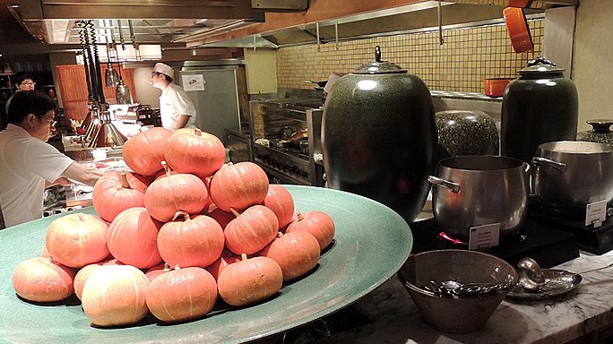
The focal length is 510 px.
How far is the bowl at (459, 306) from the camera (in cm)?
102.1
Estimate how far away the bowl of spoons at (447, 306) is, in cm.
102.1
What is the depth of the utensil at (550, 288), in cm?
114.3
